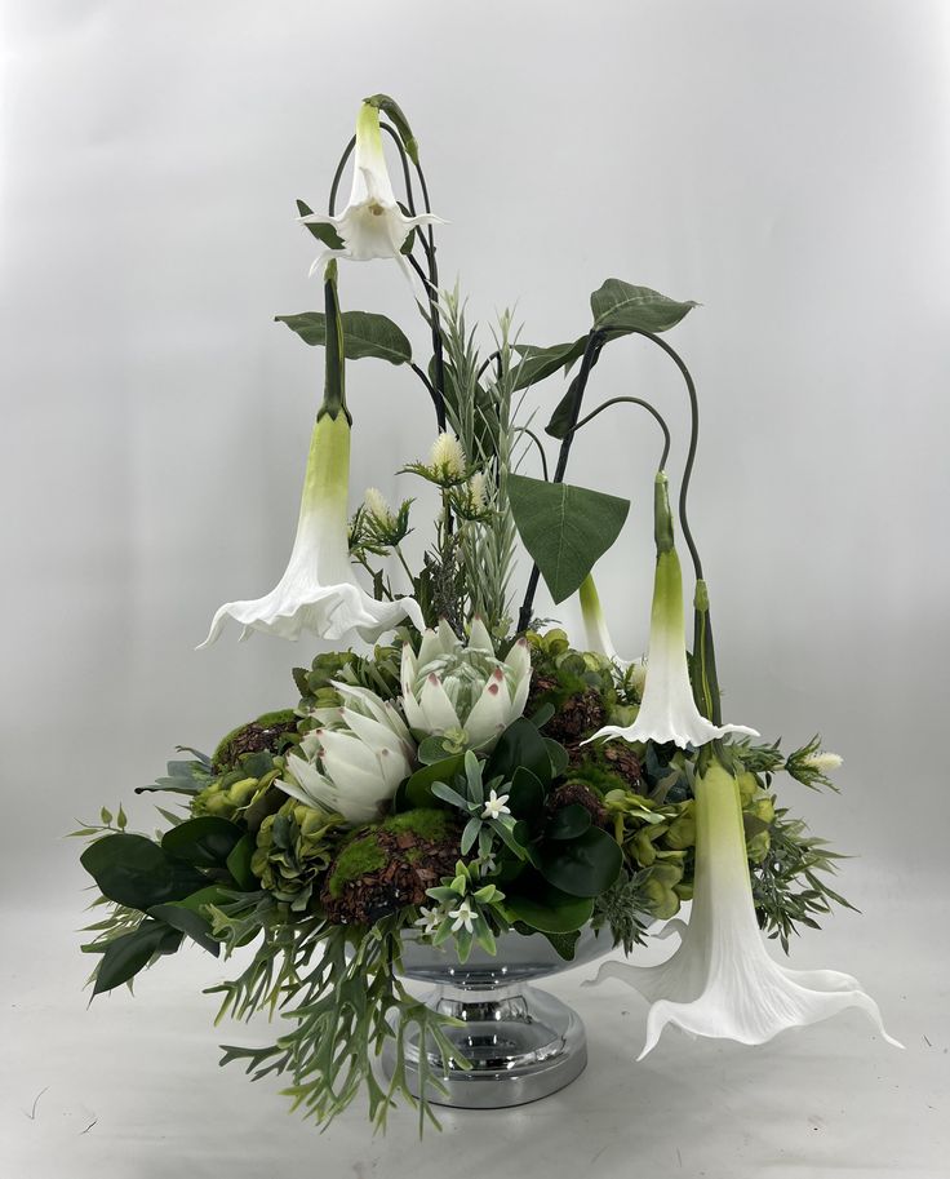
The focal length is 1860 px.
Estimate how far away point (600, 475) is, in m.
2.05
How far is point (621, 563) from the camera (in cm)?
202.5
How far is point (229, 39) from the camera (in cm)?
209.4
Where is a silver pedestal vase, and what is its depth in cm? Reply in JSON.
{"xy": [502, 1020], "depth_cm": 152.1}
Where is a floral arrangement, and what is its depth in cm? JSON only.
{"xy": [471, 723], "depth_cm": 132.9}
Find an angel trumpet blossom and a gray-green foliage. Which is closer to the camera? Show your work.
Angel trumpet blossom: pixel (323, 540), depth ≈ 139.3 cm
Gray-green foliage: pixel (485, 453), depth ≈ 167.2 cm
Comparison: 139.3 < 167.2
Answer: angel trumpet blossom
